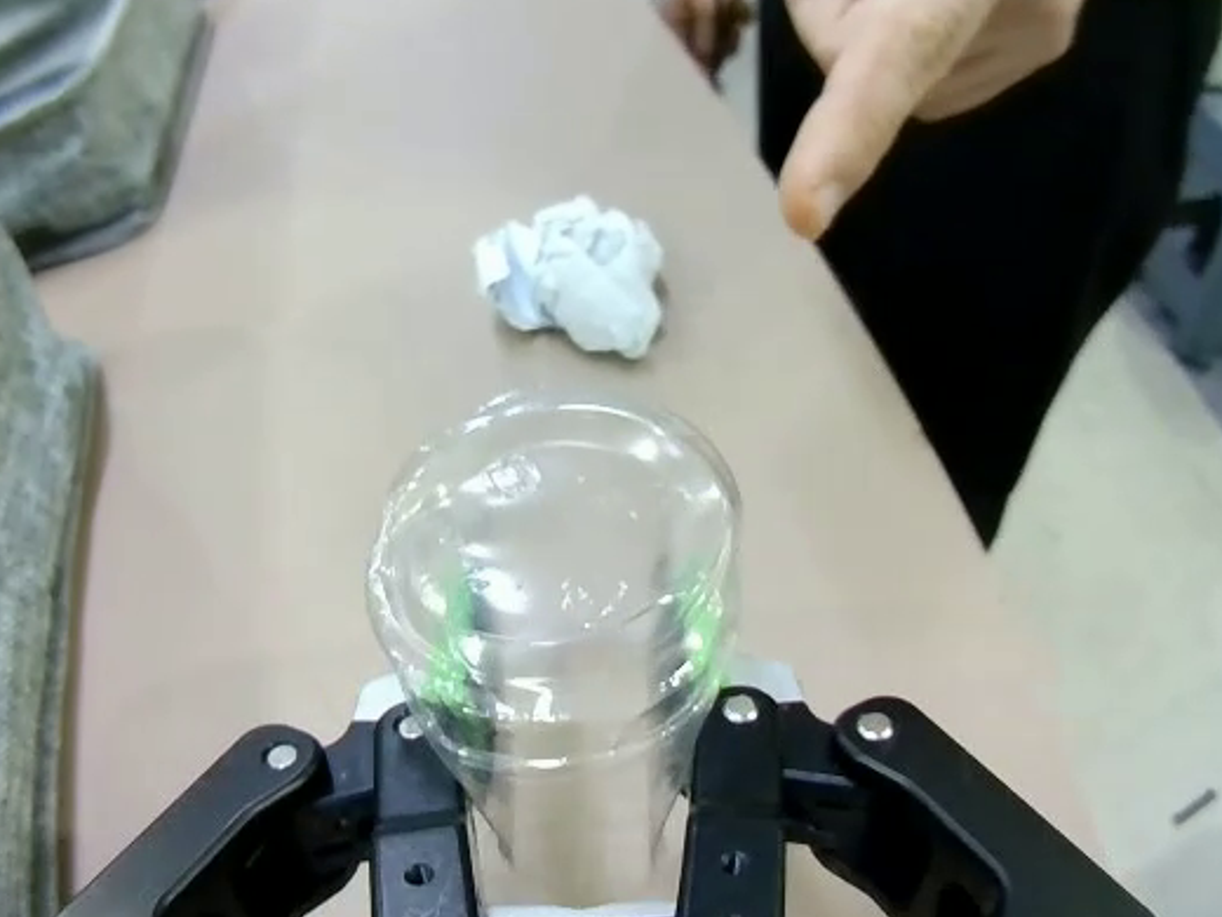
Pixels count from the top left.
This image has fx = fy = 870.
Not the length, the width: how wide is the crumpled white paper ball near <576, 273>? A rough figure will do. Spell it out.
four centimetres

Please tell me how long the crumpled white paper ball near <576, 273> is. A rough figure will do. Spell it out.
six centimetres

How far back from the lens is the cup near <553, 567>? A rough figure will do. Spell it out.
eleven centimetres

